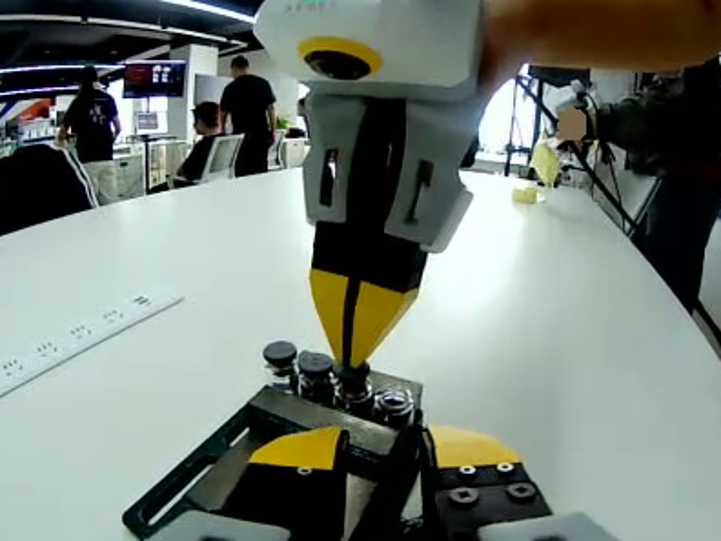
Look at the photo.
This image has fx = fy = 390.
Give me the range from the camera to the spot at (357,97).

~159 mm

Report the depth value at the spot at (410,510).

~168 mm

depth of the spot at (306,172)

~179 mm

Work out how far the spot at (494,532) is from the camera's viewpoint.

~54 mm

Need depth of the spot at (516,394) from the camera.

~258 mm

Between the spot at (516,394) and the spot at (186,266), how far is it?

~417 mm

Which one's nearer, the spot at (186,266) or the spot at (665,507)?

the spot at (665,507)

